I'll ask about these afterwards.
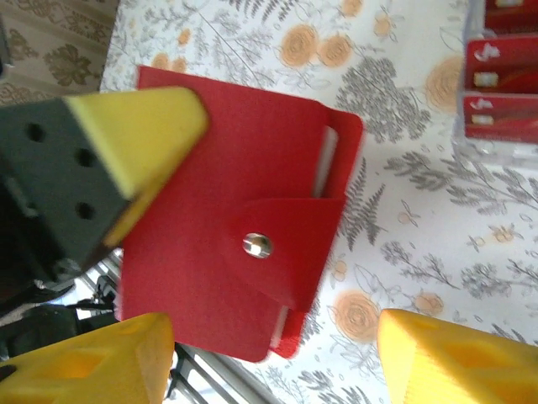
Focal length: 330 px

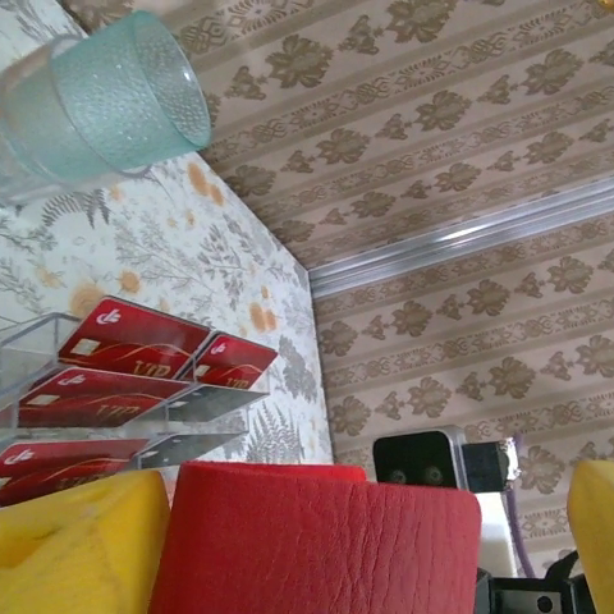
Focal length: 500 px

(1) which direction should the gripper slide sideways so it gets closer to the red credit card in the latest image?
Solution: left
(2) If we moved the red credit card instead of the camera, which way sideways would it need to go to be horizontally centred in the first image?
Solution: left
